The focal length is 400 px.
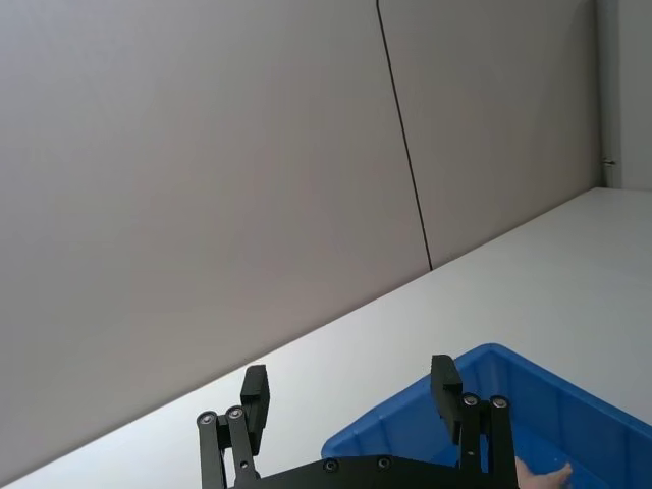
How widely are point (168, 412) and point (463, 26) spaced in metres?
0.654

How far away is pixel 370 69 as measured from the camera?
1.764ft

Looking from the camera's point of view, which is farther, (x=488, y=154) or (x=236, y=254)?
(x=488, y=154)

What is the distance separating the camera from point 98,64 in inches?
15.99

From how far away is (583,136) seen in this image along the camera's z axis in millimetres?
742

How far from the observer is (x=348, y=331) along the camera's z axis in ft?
1.770

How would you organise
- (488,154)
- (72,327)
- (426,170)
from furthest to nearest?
(488,154)
(426,170)
(72,327)

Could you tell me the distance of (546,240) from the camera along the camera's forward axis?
63.8 centimetres

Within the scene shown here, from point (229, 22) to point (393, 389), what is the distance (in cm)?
44.4

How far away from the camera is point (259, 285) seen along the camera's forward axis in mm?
523

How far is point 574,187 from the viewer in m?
0.762

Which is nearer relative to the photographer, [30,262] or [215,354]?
[30,262]

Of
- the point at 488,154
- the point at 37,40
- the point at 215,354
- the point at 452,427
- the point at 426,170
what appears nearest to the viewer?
the point at 452,427

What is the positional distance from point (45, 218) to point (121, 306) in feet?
0.393

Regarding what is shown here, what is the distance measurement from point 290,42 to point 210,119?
13.8cm

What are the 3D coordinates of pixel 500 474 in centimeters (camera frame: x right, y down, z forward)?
(5.6, 7.7, 12.9)

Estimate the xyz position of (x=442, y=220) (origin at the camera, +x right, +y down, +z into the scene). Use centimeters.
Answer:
(18.3, -2.8, 63.9)

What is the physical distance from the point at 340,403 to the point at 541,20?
0.661 m

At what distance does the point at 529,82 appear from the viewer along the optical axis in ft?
2.165

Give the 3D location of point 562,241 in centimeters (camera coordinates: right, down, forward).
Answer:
(37.0, 0.6, 62.7)

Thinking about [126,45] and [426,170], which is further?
[426,170]

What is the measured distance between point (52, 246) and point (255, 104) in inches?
10.57

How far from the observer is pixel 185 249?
47.2cm
